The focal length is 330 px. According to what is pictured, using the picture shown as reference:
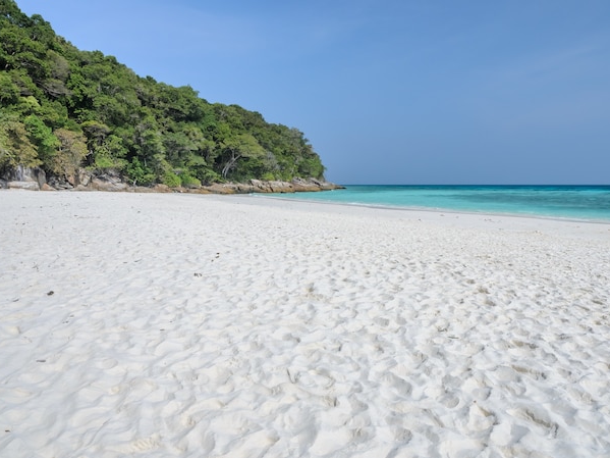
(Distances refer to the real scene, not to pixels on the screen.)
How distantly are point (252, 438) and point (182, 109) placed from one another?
5790 cm

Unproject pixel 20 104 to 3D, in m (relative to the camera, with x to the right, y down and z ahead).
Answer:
(-25.88, -11.33, 30.14)

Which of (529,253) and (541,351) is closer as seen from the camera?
(541,351)

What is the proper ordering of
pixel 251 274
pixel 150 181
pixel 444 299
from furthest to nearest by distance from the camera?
pixel 150 181 > pixel 251 274 > pixel 444 299

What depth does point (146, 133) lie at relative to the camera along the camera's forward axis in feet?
135

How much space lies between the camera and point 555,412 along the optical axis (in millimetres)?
2571

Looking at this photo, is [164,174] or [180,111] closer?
[164,174]

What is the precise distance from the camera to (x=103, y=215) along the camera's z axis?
478 inches

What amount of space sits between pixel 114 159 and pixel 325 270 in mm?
40889

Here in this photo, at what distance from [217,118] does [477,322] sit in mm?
66731

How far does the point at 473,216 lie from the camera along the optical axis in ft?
72.5

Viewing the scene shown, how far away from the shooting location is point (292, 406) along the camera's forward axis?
8.38 feet

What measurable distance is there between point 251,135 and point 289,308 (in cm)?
6319

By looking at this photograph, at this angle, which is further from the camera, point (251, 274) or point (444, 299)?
point (251, 274)

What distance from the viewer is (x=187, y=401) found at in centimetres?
257

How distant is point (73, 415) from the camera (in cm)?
237

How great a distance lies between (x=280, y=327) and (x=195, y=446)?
178 centimetres

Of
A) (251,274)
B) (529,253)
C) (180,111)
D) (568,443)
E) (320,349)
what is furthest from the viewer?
(180,111)

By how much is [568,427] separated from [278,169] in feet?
217

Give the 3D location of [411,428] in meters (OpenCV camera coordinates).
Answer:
(0.77, 1.43, 2.36)

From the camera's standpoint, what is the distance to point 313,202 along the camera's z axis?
3337 cm

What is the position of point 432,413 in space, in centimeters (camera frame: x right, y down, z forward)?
(98, 142, 252)

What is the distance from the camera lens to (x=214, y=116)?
60.1 meters
